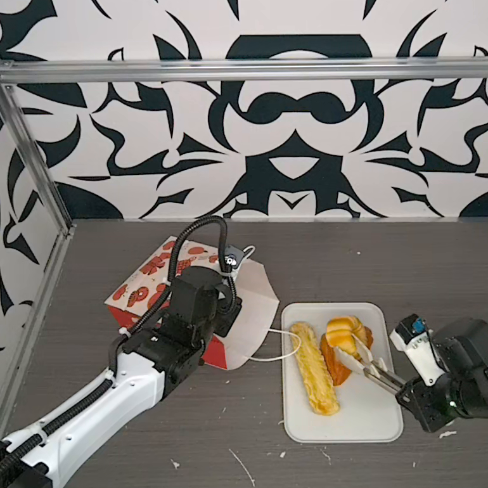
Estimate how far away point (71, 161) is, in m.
1.129
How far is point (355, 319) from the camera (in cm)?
89.9
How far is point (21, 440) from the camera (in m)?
0.449
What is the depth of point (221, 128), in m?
1.079
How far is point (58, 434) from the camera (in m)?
0.463
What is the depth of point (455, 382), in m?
0.601
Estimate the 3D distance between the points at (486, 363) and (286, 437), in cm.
44.5
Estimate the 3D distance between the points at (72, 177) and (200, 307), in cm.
71.6
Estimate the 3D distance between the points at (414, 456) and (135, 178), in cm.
87.0
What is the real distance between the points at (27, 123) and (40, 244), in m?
0.273
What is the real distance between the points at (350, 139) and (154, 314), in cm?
66.8
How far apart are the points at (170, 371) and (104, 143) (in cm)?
70.6
